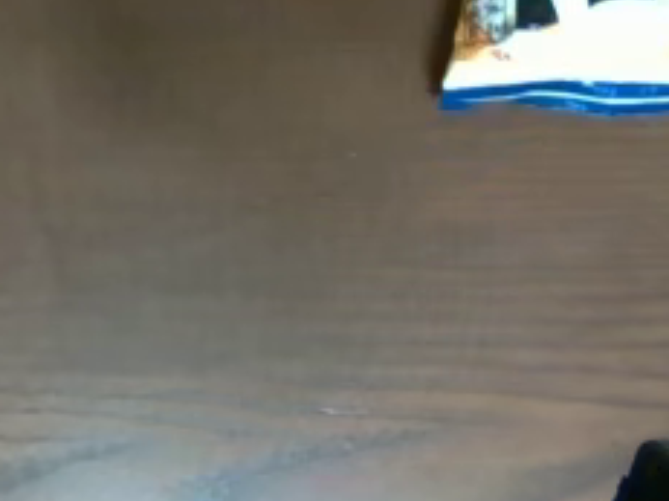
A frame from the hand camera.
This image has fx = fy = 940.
Is the separation between the point at (236, 134) and the camera under 480 mm?
Answer:
yes
I'm checking: the point at (566, 123) further than 800 mm from the camera?
Answer:
no
What's the camera depth reading for the point at (644, 406), in mm?
Answer:
357 mm
Quick check: how far is the point at (369, 114) from the point at (644, 406), in mm?
Answer:
139 mm
Has the point at (369, 114) got more than 200 mm of space between it and the camera?
Answer:
yes
Is the point at (47, 186) nearer than 600 mm to the camera or not?
Answer:
yes
